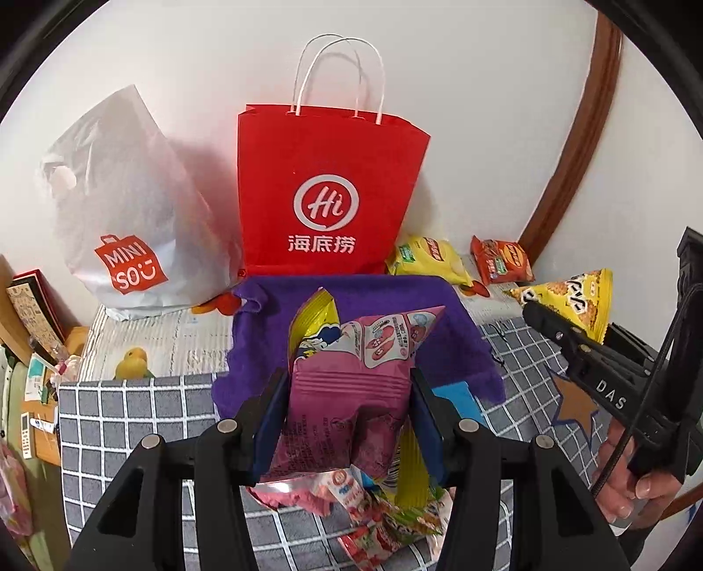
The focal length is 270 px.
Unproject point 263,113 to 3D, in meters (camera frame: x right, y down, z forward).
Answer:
(-0.090, -0.205, 0.226)

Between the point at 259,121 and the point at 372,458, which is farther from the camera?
the point at 259,121

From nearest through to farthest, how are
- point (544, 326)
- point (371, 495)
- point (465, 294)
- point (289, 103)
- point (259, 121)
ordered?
1. point (544, 326)
2. point (371, 495)
3. point (259, 121)
4. point (289, 103)
5. point (465, 294)

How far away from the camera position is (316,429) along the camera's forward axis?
0.305 feet

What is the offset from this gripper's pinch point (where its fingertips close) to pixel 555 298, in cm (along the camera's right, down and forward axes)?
(14.9, -4.0, 2.1)

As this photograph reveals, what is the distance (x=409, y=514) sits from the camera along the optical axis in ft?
0.556

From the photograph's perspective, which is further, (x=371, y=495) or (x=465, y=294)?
(x=465, y=294)

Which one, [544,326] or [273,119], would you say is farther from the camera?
[273,119]

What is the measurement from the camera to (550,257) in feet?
1.867

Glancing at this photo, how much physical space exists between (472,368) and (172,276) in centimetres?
43.2

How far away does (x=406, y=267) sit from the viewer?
1.523 feet

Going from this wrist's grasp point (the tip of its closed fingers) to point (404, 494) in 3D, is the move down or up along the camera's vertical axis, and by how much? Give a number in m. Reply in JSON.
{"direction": "down", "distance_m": 0.049}

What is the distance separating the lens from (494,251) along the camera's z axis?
0.558m

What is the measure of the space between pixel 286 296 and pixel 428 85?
0.412 m

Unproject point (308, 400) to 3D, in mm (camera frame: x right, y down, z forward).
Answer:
(-14, 35, 94)

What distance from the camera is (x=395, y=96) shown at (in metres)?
0.319

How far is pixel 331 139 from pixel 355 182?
6.6 centimetres

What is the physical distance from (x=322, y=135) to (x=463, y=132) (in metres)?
0.296

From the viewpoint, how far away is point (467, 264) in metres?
0.587

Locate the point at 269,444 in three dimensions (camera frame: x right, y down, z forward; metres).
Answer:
(-0.025, 0.045, 0.076)

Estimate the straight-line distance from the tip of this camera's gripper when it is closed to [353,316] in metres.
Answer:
0.281

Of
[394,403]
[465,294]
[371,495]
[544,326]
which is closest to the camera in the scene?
[394,403]

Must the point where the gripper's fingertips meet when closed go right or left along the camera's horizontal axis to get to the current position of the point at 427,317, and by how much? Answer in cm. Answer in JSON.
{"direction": "right", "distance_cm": 3.8}

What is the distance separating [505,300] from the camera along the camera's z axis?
1.727ft

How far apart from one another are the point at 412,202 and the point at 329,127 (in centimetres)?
27.5

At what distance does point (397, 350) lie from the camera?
0.104 m

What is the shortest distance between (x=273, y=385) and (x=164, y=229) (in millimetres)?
268
